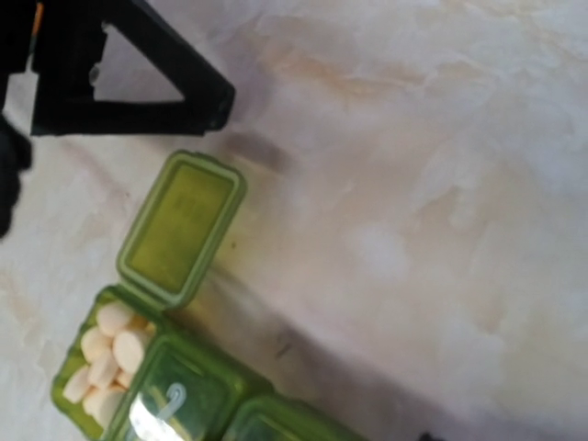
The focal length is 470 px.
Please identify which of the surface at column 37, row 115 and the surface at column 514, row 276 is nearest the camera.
It's the surface at column 514, row 276.
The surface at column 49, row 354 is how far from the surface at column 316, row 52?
About 15 cm, straight-line.
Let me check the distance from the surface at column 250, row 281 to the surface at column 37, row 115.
Somewhere around 10 cm.
